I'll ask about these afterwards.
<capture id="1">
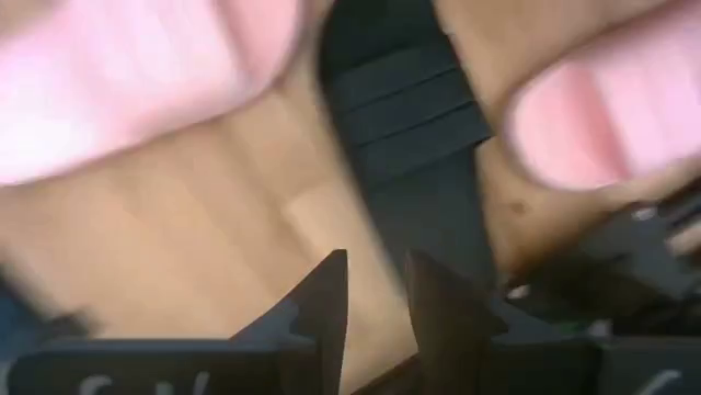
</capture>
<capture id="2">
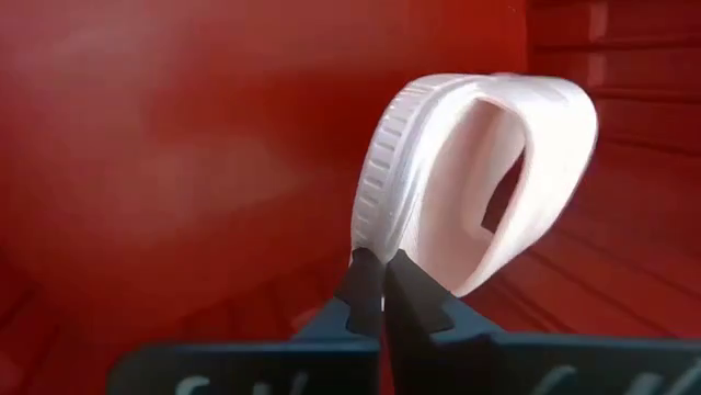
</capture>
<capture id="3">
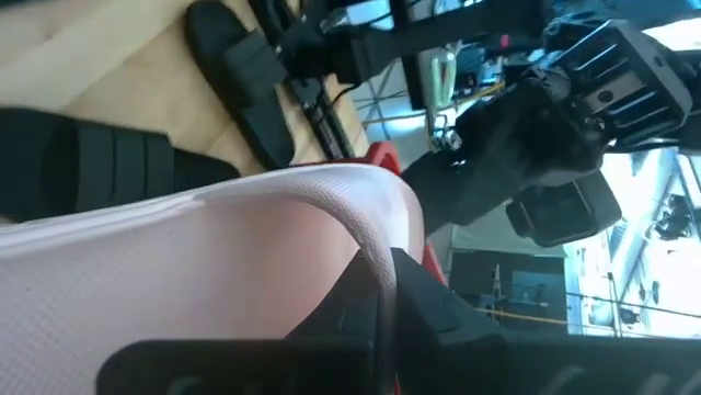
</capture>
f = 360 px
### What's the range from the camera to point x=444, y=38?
532 mm.

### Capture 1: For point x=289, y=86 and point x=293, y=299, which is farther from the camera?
Point x=289, y=86.

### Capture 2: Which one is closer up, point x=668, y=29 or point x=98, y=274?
Point x=668, y=29.

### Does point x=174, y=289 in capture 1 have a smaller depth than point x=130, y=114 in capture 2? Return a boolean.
False

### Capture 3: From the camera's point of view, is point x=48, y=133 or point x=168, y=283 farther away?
Point x=48, y=133.

